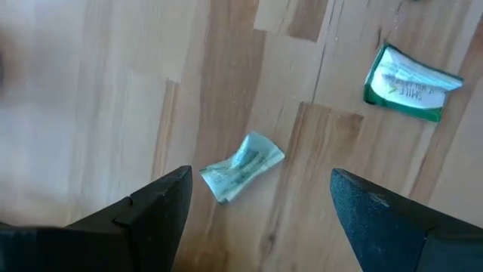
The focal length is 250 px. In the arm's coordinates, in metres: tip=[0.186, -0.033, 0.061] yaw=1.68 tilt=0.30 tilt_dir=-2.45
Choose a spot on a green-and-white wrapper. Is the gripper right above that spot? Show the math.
Green-and-white wrapper: at (229, 174)
Spot straight below the gripper: (274, 155)
Offset right in the image ≈ -0.033 m
Offset up in the image ≈ -0.015 m
Image right, in the arm's axes = (cos(yaw), sin(yaw)) = (cos(1.68), sin(1.68)) = (-0.109, 0.994)
Image up, in the arm's axes = (-sin(yaw), cos(yaw)) = (-0.994, -0.109)
Move = offset right × image right + offset up × image up = -0.033 × (-0.109, 0.994) + (-0.015) × (-0.994, -0.109) = (0.019, -0.031) m
Goal = tip + move = (0.186, -0.033) + (0.019, -0.031) = (0.205, -0.064) m
Length of the move = √(0.019² + (-0.031)²) = 0.036 m
Lined up (within 0.02 m)? 0.036 ≥ 0.02, so no
